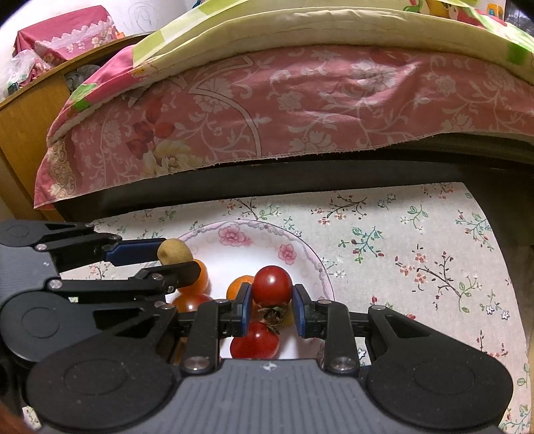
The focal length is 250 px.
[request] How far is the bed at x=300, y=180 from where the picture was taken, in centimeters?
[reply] Roughly 25.9 centimeters
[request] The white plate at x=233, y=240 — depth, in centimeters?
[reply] Roughly 22.6 centimeters
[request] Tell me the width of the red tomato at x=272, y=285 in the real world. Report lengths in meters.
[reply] Roughly 0.022 meters
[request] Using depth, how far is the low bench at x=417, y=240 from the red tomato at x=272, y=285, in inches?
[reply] Roughly 5.8 inches
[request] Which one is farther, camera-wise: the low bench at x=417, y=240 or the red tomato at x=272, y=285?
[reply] The low bench
